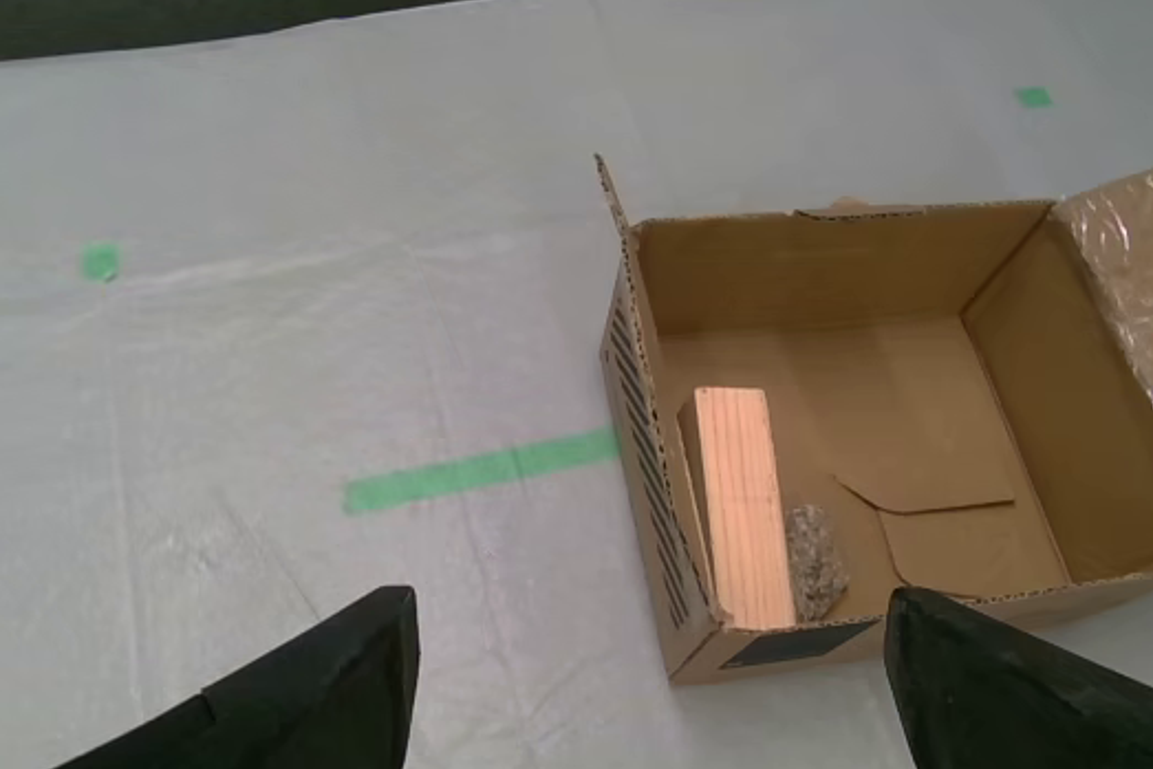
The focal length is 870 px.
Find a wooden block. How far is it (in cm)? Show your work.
Position in the image: (724, 424)
Edges: (719, 388), (757, 629)
Apparent size = sqrt((757 - 719)^2 + (629 - 388)^2) = 244 px
Physical size ≈ 11.7 cm
Distance from the camera = focal length * physical size / apparent size = 870 * 11.7 / 244 = 41.7 cm
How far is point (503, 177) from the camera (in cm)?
55.4
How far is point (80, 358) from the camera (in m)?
0.472
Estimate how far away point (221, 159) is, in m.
0.537
